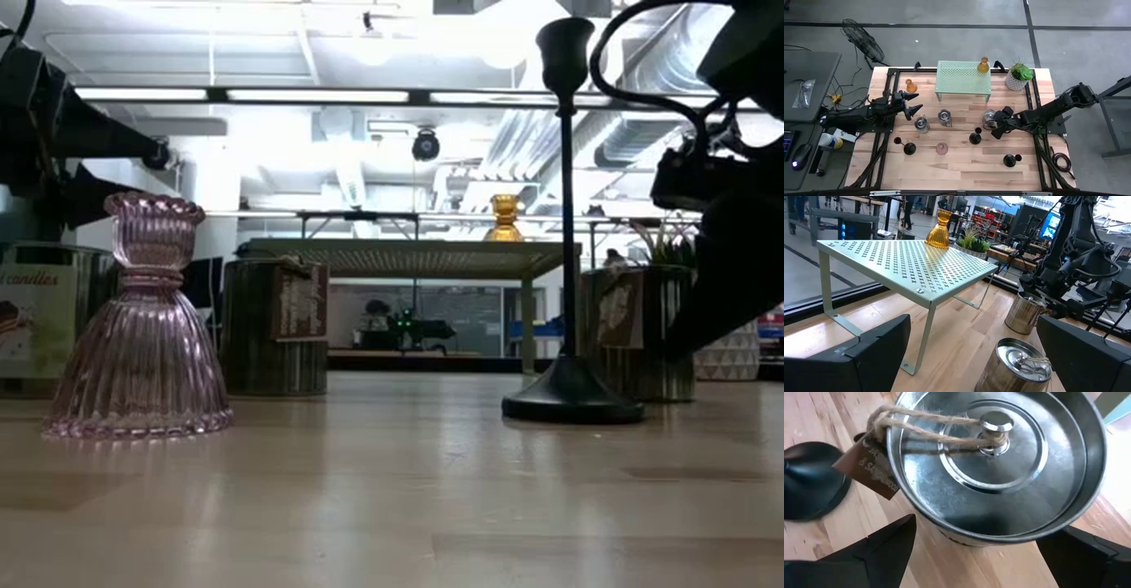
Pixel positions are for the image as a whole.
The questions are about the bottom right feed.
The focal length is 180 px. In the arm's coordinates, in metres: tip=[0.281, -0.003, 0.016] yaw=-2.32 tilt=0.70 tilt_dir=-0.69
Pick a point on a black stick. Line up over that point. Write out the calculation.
Black stick: pixel (808, 481)
Spot straight below the gripper: (978, 520)
Error right in the image ≈ -0.124 m
Error up in the image ≈ 0.029 m
Image right, in the arm's axes = (cos(yaw), sin(yaw)) = (cos(-2.32), sin(-2.32)) = (-0.681, -0.732)
Image up, in the arm's axes = (-sin(yaw), cos(yaw)) = (0.732, -0.681)
Move = error right × image right + error up × image up = -0.124 × (-0.681, -0.732) + 0.029 × (0.732, -0.681) = (0.106, 0.071) m
Goal = tip + move = (0.281, -0.003) + (0.106, 0.071) = (0.387, 0.068) m
Length of the move = √(0.106² + 0.071²) = 0.128 m
Already lined up (within 0.02 m)? 0.128 ≥ 0.02, so no
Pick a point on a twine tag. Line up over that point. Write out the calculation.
Twine tag: pixel (865, 465)
Spot straight below the gripper: (978, 520)
Error right in the image ≈ -0.051 m
Error up in the image ≈ 0.017 m
Image right, in the arm's axes = (cos(yaw), sin(yaw)) = (cos(-2.32), sin(-2.32)) = (-0.681, -0.732)
Image up, in the arm's axes = (-sin(yaw), cos(yaw)) = (0.732, -0.681)
Move = error right × image right + error up × image up = -0.051 × (-0.681, -0.732) + 0.017 × (0.732, -0.681) = (0.047, 0.026) m
Goal = tip + move = (0.281, -0.003) + (0.047, 0.026) = (0.328, 0.023) m
Length of the move = √(0.047² + 0.026²) = 0.054 m
Already lined up (within 0.02 m)? 0.054 ≥ 0.02, so no
